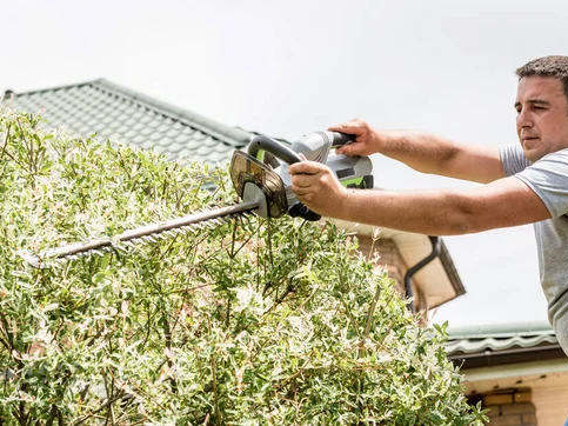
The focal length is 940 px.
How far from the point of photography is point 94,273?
325 centimetres

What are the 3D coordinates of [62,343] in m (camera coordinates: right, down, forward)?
(-0.69, 0.41, 2.96)

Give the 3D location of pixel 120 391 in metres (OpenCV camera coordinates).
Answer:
(-0.55, 0.60, 3.19)

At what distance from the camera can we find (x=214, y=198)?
3854mm

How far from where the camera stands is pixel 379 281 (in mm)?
3784

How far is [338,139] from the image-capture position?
357cm

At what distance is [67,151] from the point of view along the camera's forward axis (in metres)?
4.04

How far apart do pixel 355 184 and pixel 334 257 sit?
30 centimetres

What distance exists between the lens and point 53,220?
327 cm

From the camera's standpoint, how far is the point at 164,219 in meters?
3.39

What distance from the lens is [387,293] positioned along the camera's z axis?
377 centimetres

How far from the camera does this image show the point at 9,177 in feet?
11.7

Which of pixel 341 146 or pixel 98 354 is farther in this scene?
pixel 341 146

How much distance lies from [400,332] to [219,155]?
6.27 metres

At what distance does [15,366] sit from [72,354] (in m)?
0.35

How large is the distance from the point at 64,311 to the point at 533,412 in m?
5.79

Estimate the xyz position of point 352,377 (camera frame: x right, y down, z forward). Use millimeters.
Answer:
(250, 601, 3455)

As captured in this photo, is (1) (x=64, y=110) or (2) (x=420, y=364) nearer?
(2) (x=420, y=364)

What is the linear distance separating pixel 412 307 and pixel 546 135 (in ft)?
23.2

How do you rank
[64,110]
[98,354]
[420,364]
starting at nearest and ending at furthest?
[98,354] < [420,364] < [64,110]

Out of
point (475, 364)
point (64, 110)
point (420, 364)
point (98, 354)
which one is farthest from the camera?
point (64, 110)

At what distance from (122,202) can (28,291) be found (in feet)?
2.55
